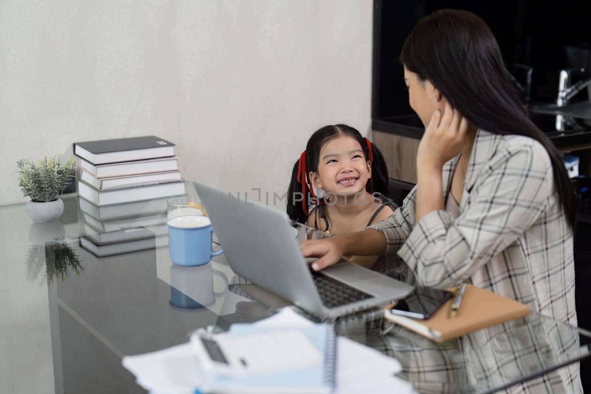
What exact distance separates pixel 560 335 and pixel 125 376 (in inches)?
50.0

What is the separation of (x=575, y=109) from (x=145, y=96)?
1.96 metres

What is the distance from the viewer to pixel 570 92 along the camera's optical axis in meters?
2.96

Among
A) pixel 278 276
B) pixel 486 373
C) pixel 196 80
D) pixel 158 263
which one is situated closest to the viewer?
pixel 486 373

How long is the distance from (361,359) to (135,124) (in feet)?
5.20

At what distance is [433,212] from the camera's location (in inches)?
46.1

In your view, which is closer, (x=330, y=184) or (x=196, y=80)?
(x=330, y=184)

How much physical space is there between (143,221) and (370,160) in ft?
2.30

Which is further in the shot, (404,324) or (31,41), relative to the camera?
(31,41)

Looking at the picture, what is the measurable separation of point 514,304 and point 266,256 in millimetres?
430

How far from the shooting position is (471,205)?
112cm

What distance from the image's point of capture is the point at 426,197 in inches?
47.3

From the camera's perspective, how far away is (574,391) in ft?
3.93

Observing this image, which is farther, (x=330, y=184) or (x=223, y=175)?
(x=223, y=175)

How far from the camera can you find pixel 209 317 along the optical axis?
1.10 m

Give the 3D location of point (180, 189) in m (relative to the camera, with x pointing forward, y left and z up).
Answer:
(1.99, 0.36, 0.02)

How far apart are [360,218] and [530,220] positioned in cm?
83

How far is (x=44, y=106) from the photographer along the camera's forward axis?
6.63 feet

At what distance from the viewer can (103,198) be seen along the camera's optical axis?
1.89 meters

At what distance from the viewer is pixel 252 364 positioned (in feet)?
2.45

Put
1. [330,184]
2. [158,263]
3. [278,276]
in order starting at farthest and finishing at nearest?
[330,184], [158,263], [278,276]

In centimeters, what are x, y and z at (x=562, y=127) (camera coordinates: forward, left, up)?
(248, -104, 27)

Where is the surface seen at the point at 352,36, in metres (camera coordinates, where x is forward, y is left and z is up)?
(2.62, -0.24, 0.66)
